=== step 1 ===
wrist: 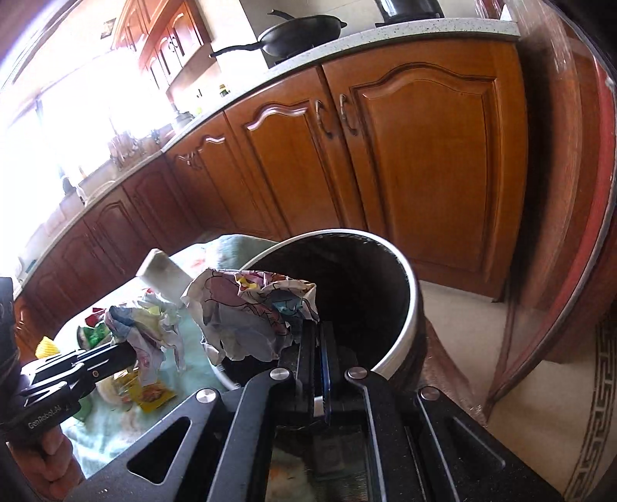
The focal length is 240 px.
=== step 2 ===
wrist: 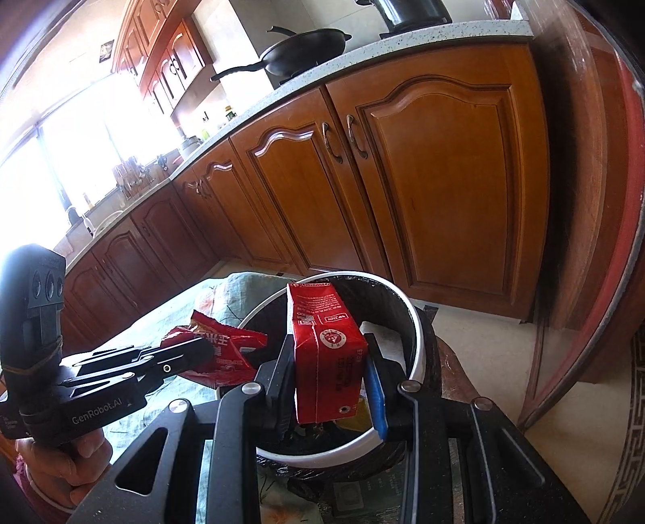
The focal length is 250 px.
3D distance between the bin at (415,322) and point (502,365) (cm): 55.4
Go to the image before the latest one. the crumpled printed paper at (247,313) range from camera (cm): 12.5
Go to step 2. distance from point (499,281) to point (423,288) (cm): 23.9
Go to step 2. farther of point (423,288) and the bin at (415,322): point (423,288)
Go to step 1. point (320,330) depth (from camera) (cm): 11.2
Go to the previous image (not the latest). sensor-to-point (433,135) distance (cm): 38.6
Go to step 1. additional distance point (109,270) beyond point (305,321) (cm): 96.3
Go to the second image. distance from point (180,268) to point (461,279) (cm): 152.5
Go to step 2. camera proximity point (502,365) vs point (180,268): point (502,365)
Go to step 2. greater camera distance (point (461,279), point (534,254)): point (461,279)
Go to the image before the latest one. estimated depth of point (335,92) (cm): 44.0
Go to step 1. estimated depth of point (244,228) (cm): 118.1
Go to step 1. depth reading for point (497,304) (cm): 56.3
